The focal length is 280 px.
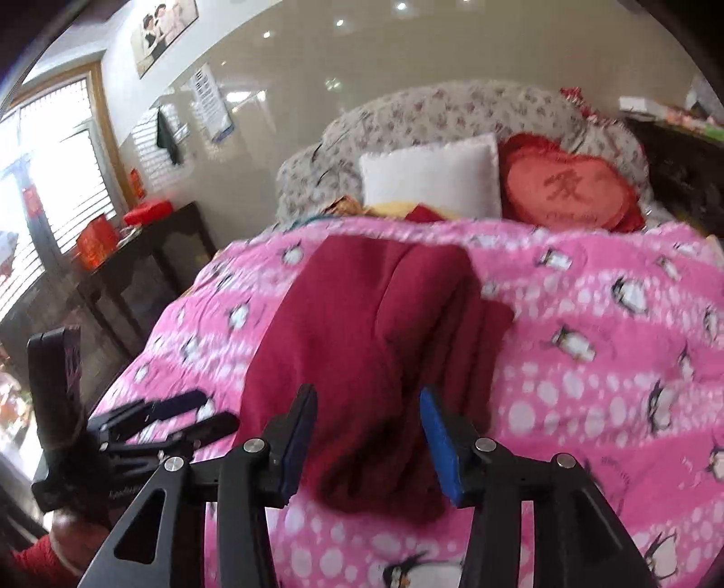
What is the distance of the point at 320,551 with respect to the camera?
0.474 ft

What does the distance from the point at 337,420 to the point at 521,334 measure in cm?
17.9

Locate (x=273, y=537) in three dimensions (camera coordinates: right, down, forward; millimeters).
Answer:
(-69, 165, 159)

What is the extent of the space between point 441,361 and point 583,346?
0.14 meters

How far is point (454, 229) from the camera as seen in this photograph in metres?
0.43

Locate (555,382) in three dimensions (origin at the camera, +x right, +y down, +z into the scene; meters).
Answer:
(0.136, 0.043, 0.162)

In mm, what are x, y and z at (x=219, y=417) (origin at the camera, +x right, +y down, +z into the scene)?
(-98, 64, 163)

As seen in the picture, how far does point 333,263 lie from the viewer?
0.863 feet

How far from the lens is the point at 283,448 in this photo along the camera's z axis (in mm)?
78

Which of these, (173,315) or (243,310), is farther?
(173,315)

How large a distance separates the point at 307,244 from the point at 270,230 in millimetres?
678

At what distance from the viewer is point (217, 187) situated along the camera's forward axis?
139.8 cm

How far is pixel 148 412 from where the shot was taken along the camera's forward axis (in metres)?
0.17

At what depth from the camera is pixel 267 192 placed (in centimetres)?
132.7

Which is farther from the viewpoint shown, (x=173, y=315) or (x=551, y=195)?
(x=551, y=195)

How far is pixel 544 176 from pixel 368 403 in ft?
2.41

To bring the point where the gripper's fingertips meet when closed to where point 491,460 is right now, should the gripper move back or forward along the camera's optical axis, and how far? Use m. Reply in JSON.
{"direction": "back", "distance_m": 0.061}

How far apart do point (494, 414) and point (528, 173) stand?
698 millimetres

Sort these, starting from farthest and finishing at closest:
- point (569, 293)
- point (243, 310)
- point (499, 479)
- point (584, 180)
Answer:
point (584, 180), point (243, 310), point (569, 293), point (499, 479)

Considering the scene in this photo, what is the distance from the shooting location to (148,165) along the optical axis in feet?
4.59

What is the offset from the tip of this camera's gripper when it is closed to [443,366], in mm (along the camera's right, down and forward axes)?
(49, -9, 40)

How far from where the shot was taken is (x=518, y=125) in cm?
56.2

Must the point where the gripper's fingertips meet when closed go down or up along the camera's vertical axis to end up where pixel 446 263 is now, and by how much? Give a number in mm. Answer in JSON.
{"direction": "up", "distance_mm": 81}

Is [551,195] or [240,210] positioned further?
[240,210]

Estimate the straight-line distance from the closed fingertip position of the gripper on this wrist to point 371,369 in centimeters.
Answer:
3.1

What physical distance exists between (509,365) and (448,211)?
1.736ft

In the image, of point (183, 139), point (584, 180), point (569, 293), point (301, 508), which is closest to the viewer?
point (301, 508)
